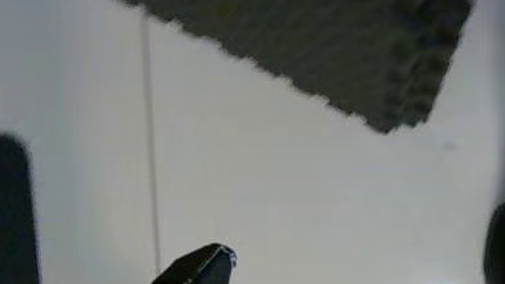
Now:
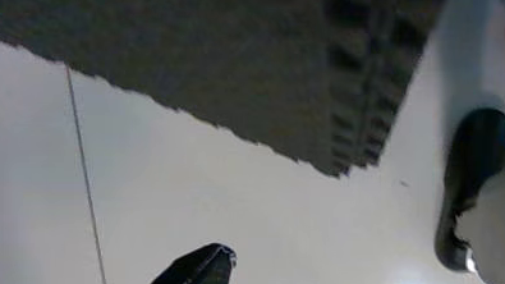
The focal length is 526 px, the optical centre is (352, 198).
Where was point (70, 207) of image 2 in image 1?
[133, 146]
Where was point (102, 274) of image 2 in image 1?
[155, 211]
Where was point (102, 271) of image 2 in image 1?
[155, 209]
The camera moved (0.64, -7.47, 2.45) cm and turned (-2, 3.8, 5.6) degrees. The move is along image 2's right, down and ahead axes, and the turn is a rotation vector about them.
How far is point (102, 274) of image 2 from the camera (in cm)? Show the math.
Match in image 1: (155, 211)
Lens distortion: small
Corrected for the turn = (155, 211) rotated by (2, -3.8, -5.6) degrees = (116, 214)
Shift in y = 214 − 274 = -60 px
Pixels from centre = 214 − 198 = 16 px
Depth = (focal length × move down − pixels from centre × move ahead) ÷ shift = (526 × (-7.47) − 16 × 2.45) ÷ (-60) = (-3929.22 − 39.2) ÷ (-60) = -3968.42 ÷ (-60) = 66.1 cm
